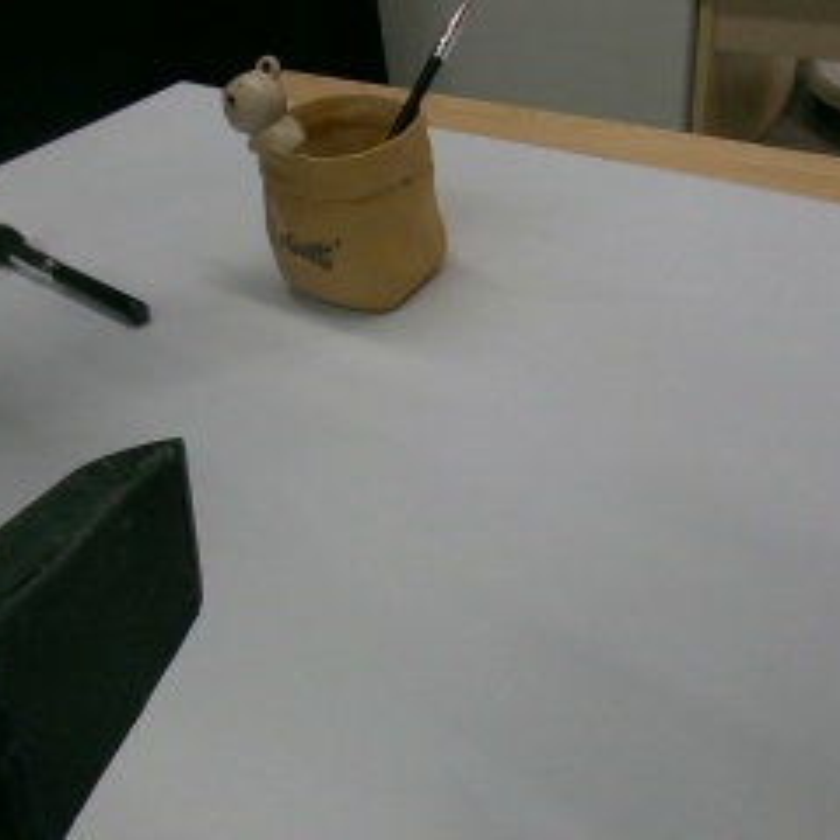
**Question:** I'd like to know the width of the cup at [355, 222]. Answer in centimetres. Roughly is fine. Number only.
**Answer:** 7

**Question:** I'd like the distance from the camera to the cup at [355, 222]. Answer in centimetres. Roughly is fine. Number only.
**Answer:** 32

